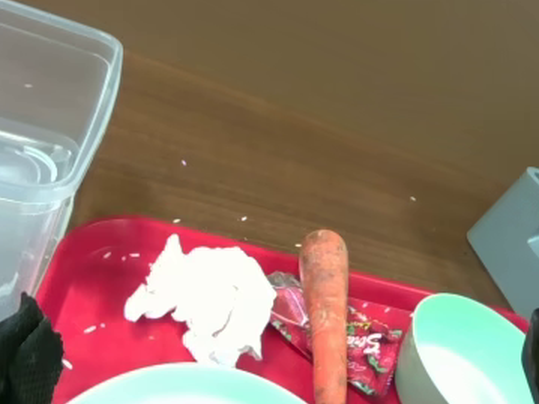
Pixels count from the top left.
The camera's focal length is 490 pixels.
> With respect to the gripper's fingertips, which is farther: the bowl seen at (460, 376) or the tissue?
the bowl
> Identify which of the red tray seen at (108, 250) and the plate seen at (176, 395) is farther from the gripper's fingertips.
the red tray
